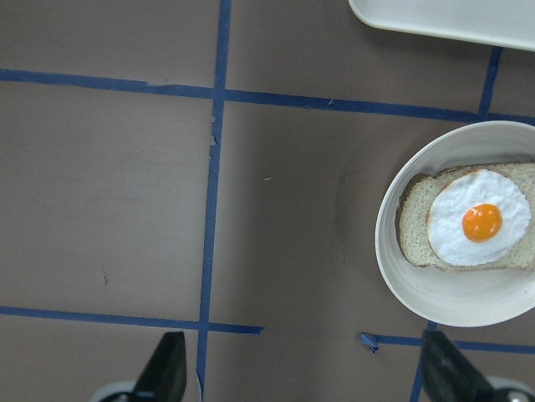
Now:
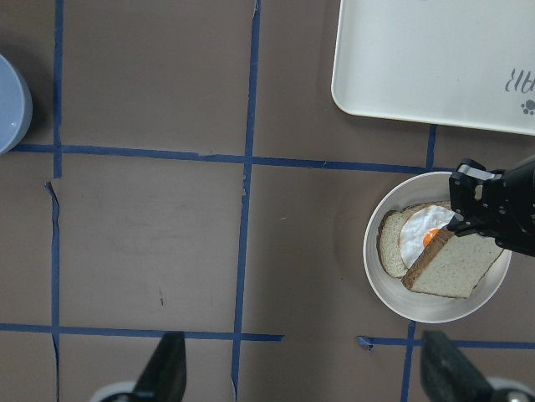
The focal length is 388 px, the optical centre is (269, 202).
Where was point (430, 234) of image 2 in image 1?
[473, 212]
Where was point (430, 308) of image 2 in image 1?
[460, 305]
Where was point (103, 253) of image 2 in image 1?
[25, 216]
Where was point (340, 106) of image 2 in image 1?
[359, 14]
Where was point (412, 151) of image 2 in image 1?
[461, 88]
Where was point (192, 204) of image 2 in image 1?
[141, 155]
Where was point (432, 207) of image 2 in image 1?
[481, 172]
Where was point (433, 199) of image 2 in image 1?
[484, 160]
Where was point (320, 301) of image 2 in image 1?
[313, 289]
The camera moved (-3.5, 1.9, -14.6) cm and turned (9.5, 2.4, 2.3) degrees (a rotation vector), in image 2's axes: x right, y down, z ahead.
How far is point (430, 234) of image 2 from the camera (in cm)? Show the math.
Match in image 1: (473, 212)
Lens distortion: small
With the camera's turn undone = (473, 212) rotated by (-9.5, -2.4, -2.3) degrees = (457, 268)
Shift in y = 268 - 234 = 34 px
Pixels from centre = 268 - 202 = 66 px
Depth = (focal length · move down - pixels from centre · move ahead) / shift = (388 · 1.9 - 66 · (-14.6)) / 34 = (737.2 - (-963.6)) / 34 = 1700.8 / 34 = 50.0 cm
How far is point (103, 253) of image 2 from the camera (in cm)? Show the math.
Match in image 1: (25, 216)
Lens distortion: small
With the camera's turn undone = (25, 216) rotated by (-9.5, -2.4, -2.3) degrees = (-2, 293)
Shift in x = -2 - 103 = -105 px
Pixels from centre = -2 - 269 = -271 px
Depth = (focal length · move right - pixels from centre · move ahead) / shift = (388 · (-3.5) - (-271) · (-14.6)) / (-105) = (-1358 - 3956.6) / (-105) = -5314.6 / (-105) = 50.6 cm
